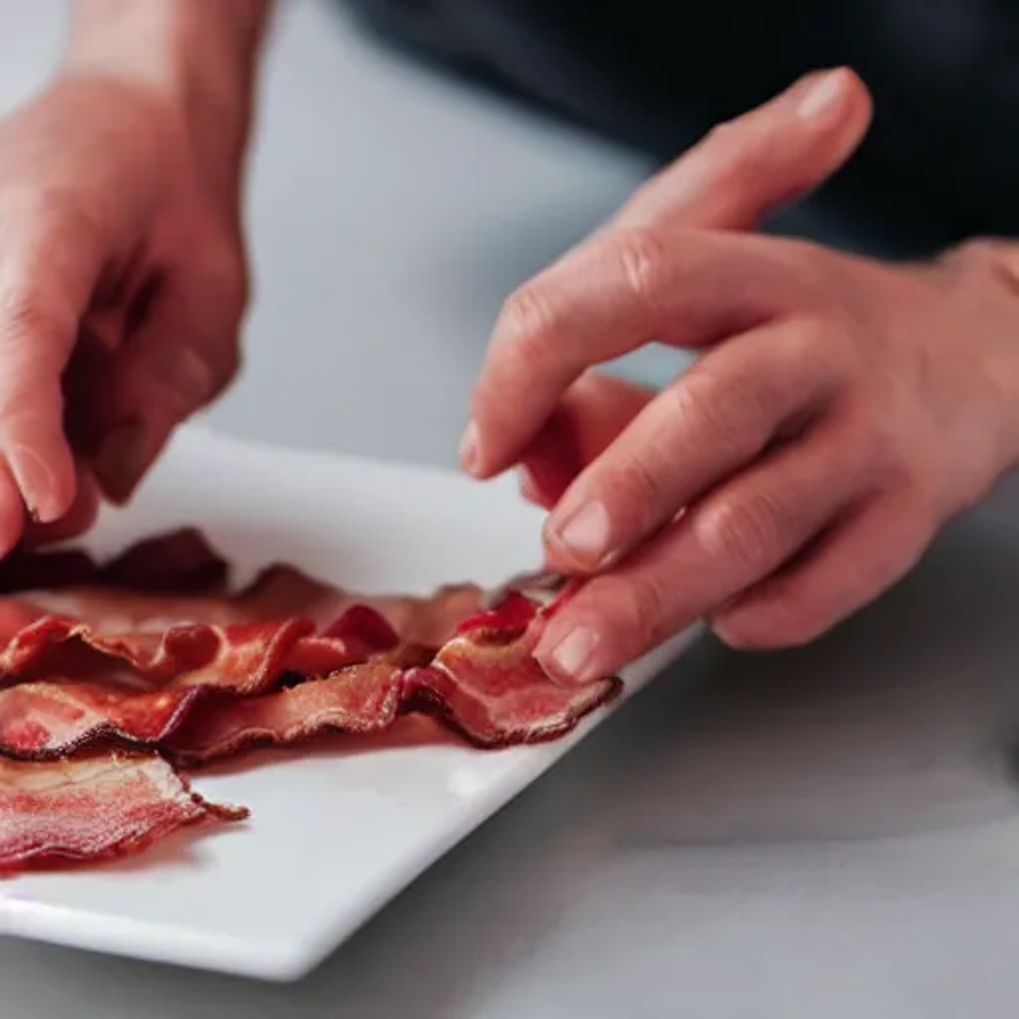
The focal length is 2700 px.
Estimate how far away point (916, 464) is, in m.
0.584
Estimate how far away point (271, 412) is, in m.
0.769
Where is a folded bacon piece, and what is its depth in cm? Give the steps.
Pixel: (385, 691)
Endpoints: (170, 739), (615, 679)
Apparent span = sqrt((615 - 170)^2 + (739 - 679)^2) = 449 px
True span: about 8.7 cm
Depth = focal length * true span / apparent span = 2700 * 8.7 / 449 = 52.3 cm
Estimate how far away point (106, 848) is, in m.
0.482
